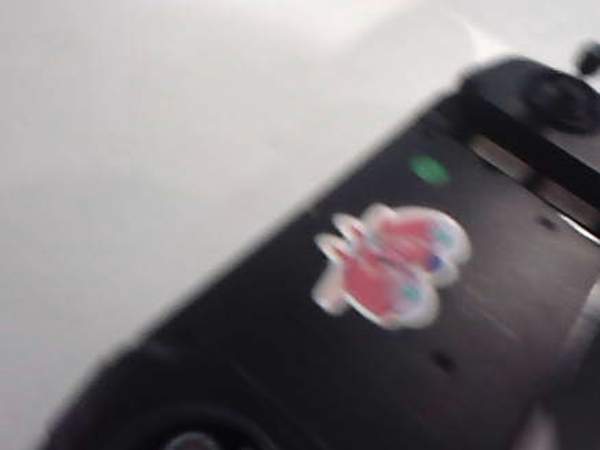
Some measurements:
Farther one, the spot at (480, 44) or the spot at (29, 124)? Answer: the spot at (480, 44)
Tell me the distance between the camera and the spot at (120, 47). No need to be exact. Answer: approx. 21 cm
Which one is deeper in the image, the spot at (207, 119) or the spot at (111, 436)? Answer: the spot at (207, 119)
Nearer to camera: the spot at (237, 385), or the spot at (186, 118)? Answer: the spot at (237, 385)
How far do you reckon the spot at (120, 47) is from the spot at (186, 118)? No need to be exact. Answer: approx. 3 cm
